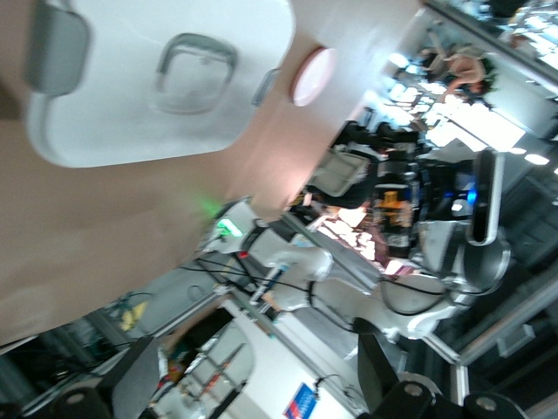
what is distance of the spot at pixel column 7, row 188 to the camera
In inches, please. It's roughly 18.4 in from the lens.
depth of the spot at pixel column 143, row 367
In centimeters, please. Looks like 13.4 cm.
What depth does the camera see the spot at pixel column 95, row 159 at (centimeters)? The depth is 35.1 cm.
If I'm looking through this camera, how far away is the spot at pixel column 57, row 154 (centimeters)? That's 31.2 cm.
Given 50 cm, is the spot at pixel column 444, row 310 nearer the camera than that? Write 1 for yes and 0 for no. 0
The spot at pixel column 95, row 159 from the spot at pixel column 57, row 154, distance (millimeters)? 41 mm
